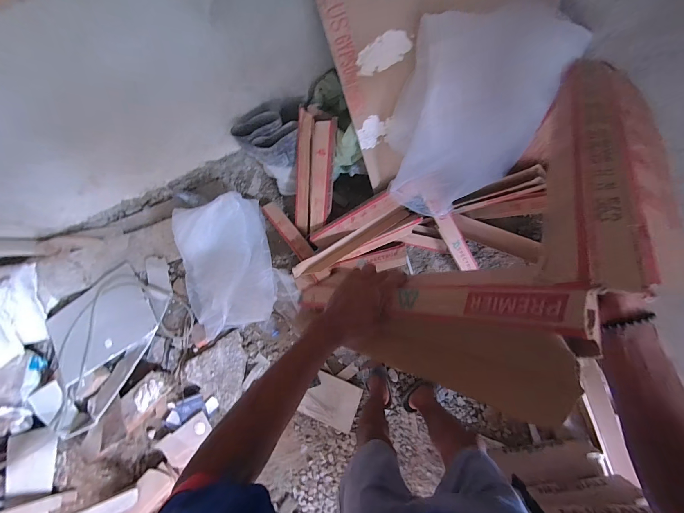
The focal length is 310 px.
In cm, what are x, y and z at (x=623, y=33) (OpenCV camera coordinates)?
(67.6, -53.6, 73.7)

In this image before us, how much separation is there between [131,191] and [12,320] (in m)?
0.801

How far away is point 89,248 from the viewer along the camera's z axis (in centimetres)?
147.2

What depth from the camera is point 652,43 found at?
0.695 m

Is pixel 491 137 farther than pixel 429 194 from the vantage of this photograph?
No

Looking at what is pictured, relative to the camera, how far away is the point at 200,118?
3.697 feet

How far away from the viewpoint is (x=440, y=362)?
427mm

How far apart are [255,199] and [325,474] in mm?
1179

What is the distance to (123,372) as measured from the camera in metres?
1.391

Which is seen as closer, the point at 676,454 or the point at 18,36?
the point at 676,454

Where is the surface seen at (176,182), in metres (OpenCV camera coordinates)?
(-0.741, -0.332, 1.368)

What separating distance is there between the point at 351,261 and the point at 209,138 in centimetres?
75.2

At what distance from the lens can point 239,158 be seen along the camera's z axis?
1.365 meters

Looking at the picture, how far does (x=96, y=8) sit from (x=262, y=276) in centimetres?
88.3

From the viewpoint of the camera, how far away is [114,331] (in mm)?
1376

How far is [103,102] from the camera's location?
0.958m

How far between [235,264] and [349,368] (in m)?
0.635

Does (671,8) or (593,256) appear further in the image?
(671,8)

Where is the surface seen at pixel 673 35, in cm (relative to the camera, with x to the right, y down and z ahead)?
(71.0, -47.4, 65.7)

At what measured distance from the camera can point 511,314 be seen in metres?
0.299

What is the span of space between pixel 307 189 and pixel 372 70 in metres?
0.466

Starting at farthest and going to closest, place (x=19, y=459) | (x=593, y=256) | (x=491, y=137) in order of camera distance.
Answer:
(x=19, y=459) → (x=491, y=137) → (x=593, y=256)

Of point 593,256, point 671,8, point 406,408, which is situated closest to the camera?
point 593,256
